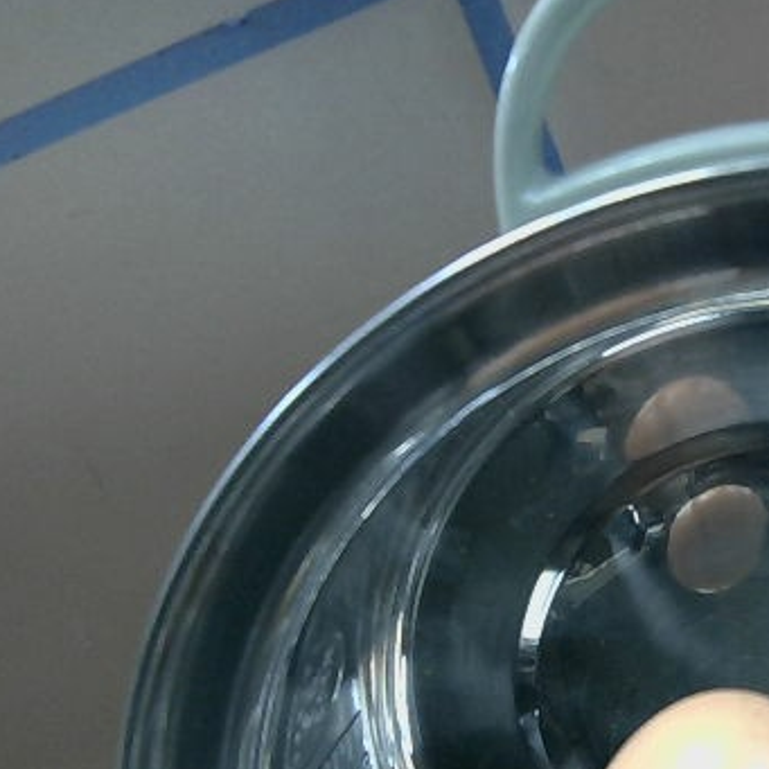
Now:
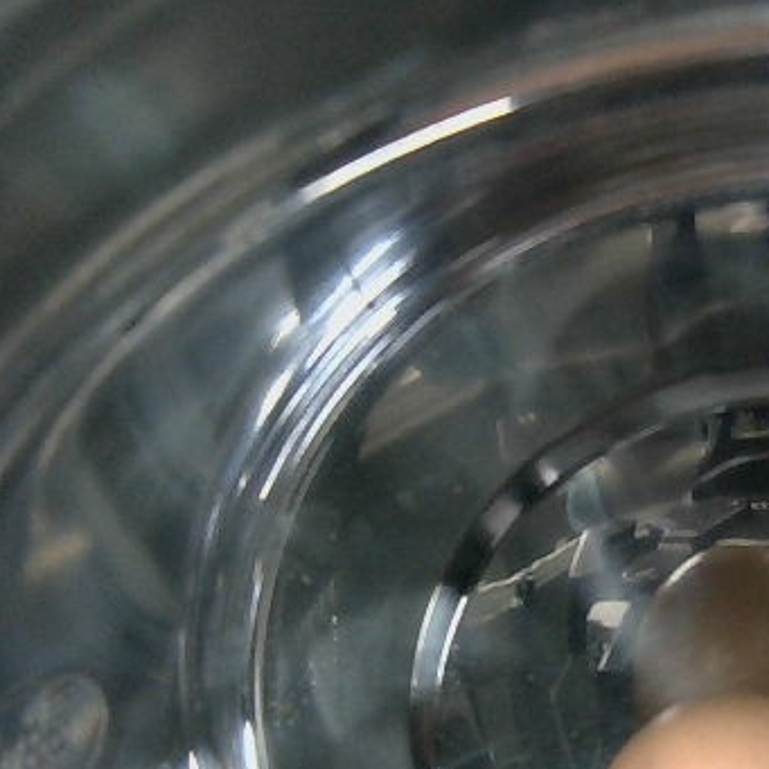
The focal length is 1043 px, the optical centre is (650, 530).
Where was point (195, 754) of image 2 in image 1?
[375, 699]
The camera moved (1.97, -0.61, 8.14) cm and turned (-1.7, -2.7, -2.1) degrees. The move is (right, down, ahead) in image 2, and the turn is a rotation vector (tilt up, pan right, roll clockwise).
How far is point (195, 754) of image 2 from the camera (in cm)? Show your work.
Same point in image 1: (375, 699)
Lens distortion: small
Corrected for the turn = (375, 699) rotated by (1.7, 2.7, 2.1) degrees = (423, 657)
Disparity in x = 423 − 195 = 228 px
Pixels from centre = 423 − 650 = -227 px
Depth = (focal length × move right − pixels from centre × move ahead) ÷ disparity = (1043 × 1.97 − (-227) × 8.14) ÷ 228 = (2054.71 − (-1847.78)) ÷ 228 = 3902.49 ÷ 228 = 17.1 cm
